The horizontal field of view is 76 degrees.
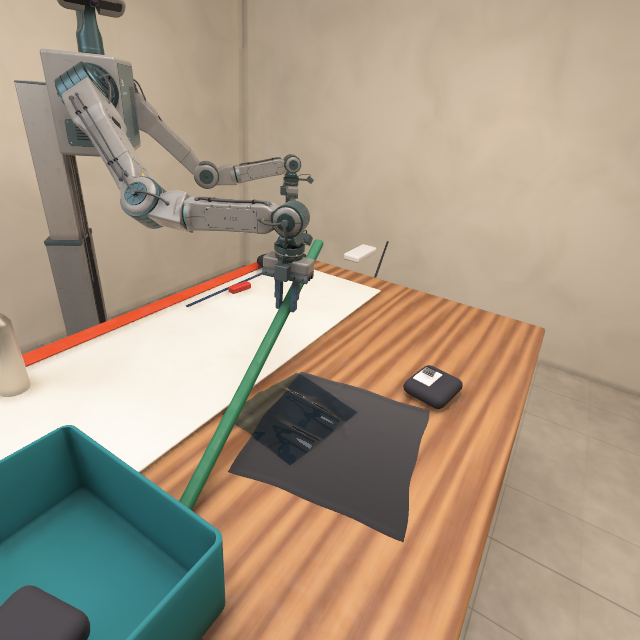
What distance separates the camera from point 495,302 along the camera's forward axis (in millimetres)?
2726

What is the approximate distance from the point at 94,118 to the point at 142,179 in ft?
0.773

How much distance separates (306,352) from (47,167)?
1.011m

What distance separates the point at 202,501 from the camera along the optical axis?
76.5cm

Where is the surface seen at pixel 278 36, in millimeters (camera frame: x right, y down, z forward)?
(-287, -1962, 2846)

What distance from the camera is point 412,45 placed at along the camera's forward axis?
7.980 ft

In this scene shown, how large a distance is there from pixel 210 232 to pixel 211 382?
251.1 centimetres

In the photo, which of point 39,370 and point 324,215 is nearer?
point 39,370

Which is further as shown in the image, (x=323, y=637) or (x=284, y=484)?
(x=284, y=484)

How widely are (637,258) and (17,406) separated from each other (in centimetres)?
279.0

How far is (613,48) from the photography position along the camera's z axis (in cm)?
198.3

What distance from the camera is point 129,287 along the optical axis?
284.5 centimetres

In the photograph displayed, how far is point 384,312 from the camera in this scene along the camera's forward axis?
152.0cm

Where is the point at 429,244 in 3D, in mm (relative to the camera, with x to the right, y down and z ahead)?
(751, -518, 2819)

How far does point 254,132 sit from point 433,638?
3.343 metres

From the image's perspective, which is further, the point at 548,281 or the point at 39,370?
the point at 548,281

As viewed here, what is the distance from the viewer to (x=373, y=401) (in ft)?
3.481

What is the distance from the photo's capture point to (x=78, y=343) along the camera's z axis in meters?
1.152

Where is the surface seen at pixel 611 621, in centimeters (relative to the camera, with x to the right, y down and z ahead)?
(95.1, 98.4, 134.2)

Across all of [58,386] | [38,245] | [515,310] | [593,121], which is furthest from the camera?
[515,310]

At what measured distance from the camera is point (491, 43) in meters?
2.229

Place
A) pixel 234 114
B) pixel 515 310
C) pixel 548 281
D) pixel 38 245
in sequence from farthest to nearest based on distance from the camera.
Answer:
pixel 234 114
pixel 515 310
pixel 548 281
pixel 38 245

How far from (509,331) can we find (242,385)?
103.9 centimetres
